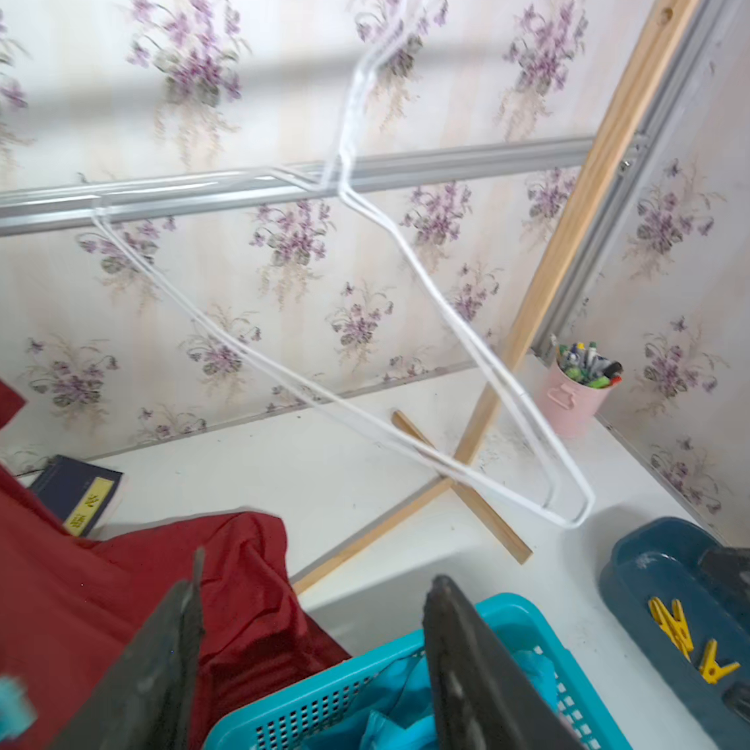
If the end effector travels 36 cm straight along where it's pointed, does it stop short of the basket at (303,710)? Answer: Nope.
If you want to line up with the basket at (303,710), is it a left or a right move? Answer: Left.
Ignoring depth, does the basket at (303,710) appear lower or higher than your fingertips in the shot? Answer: Lower.
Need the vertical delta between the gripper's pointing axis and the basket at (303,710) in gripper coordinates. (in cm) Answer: Down 37.2 cm.
